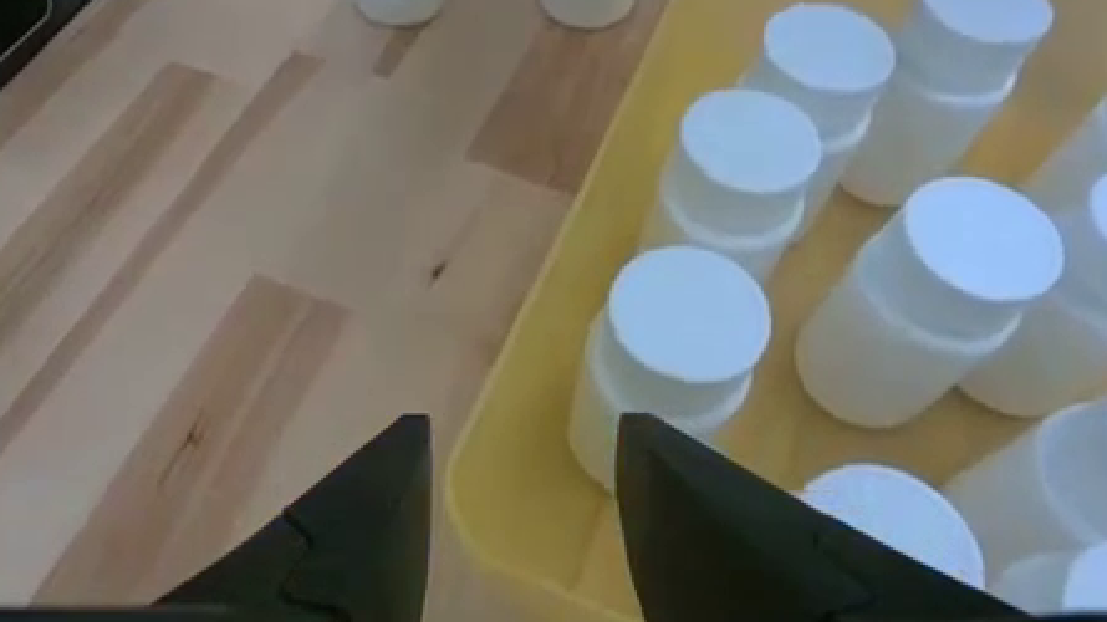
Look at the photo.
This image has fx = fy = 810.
What's your best estimate of how long the white bottle at x=946, y=277 is? Roughly is fine.
75mm.
In the real world, how wide is the white bottle at x=946, y=277? Roughly is fine.
38mm.
